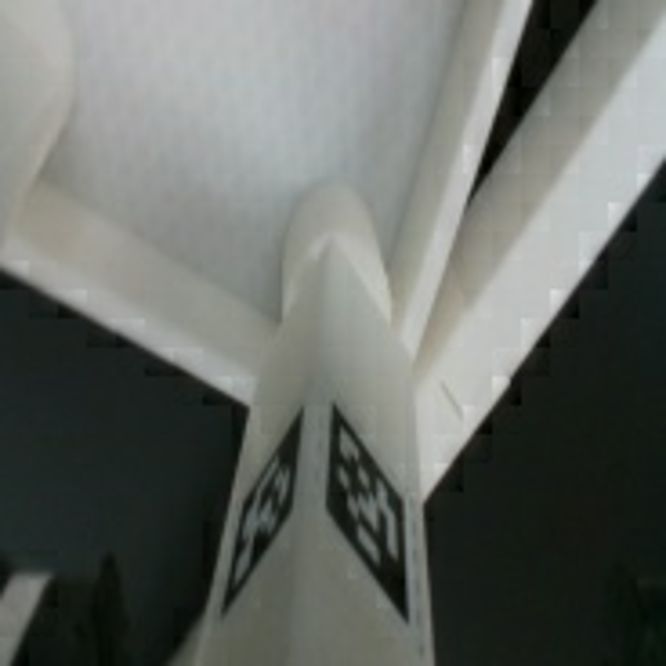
Q1. How far away from the viewer does the spot at [218, 262] sit? In m, please.
A1. about 0.19 metres

Q2. depth of the spot at [135, 468]
In m, please.
A2. about 0.22 metres

Q3. Okay, the spot at [609, 23] versus the spot at [211, 407]: which one's closer to the camera?
A3. the spot at [609, 23]

Q4. Need depth of the spot at [244, 269] from the camera. In m, please.
A4. about 0.19 metres

Q5. Depth estimate for the spot at [620, 168], please. In m, please.
A5. about 0.17 metres

Q6. If you measured straight from the spot at [526, 222] to the spot at [620, 168] with a ruler, what would you get? In m, please.
A6. about 0.03 metres

Q7. the camera and the spot at [526, 222] more than 0.084 metres apart?
A7. yes

Q8. How much is the distance from the spot at [218, 262] to the spot at [609, 23]? In m, please.
A8. about 0.13 metres

